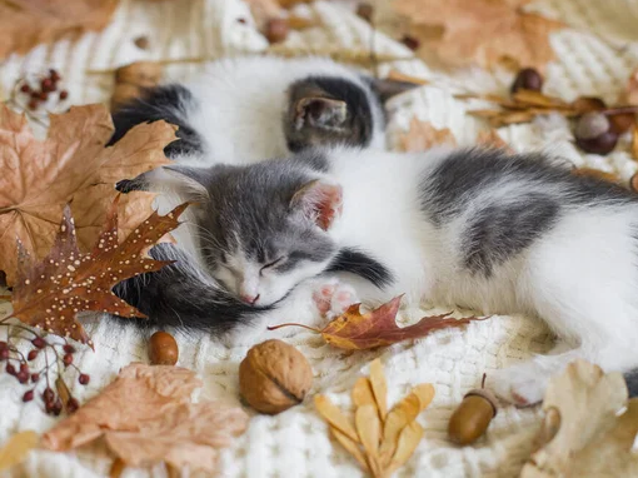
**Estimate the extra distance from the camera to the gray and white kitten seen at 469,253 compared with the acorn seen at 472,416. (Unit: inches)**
3.7 inches

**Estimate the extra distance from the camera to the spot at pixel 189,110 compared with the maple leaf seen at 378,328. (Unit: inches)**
6.6 inches

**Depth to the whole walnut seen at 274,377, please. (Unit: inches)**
23.4 inches

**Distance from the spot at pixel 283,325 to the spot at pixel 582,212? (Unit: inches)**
6.8 inches

